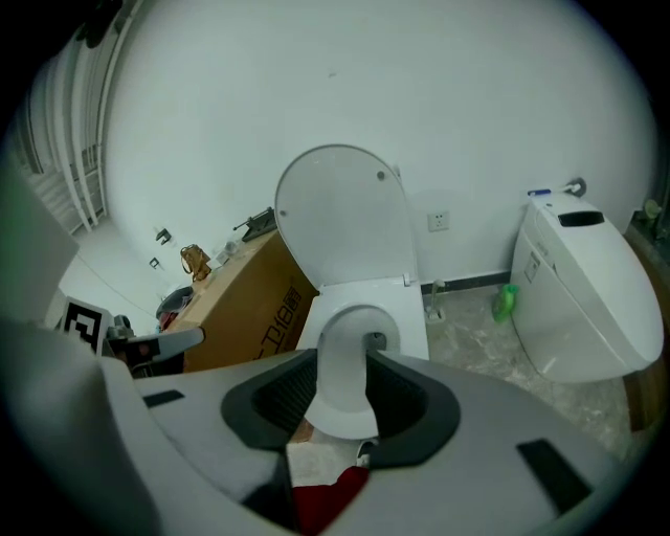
1. Okay, pixel (468, 242) versus the raised lid @ (345, 215): which one's closer to the camera?
The raised lid @ (345, 215).
2. Distance, the raised lid @ (345, 215) to pixel (329, 369)? [millimeters]
459 mm.
3. Would you say pixel (237, 280) lies more than 800 mm from where the camera is?
Nope.
4. depth from camera for pixel (394, 275)
[millimeters]
455 mm.
5. pixel (473, 216) further than 300 mm from cam
Yep.
